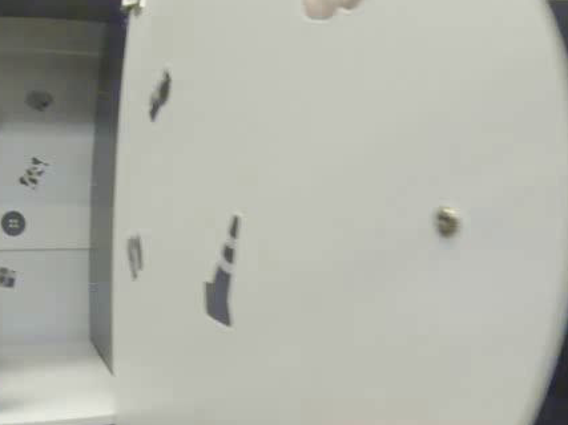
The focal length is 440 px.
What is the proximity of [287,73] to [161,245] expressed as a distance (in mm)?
159

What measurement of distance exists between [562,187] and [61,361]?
577mm

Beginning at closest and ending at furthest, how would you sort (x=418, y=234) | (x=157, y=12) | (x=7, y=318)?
(x=418, y=234)
(x=157, y=12)
(x=7, y=318)

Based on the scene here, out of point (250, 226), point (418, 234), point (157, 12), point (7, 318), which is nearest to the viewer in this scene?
point (418, 234)

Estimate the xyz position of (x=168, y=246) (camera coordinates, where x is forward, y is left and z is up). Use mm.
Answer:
(273, 74, -24)

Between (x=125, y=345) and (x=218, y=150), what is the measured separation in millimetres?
223

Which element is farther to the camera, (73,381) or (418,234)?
(73,381)

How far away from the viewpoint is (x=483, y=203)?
115 millimetres

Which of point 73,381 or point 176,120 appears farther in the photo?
point 73,381

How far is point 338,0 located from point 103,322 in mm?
515

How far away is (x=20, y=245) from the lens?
1.829ft

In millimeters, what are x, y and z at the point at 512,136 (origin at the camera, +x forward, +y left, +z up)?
(108, -64, 27)

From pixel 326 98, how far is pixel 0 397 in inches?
17.67

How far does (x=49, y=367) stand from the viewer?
18.04 inches

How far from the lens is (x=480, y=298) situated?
0.112 metres

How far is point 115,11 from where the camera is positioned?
587 mm

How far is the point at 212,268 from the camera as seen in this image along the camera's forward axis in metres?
0.227

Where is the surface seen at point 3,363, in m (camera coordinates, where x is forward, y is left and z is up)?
(0.444, 0.359, -0.211)

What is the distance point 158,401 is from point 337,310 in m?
0.198

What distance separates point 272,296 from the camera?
0.610 feet

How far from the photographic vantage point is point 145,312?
300 mm

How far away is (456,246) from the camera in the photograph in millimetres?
120
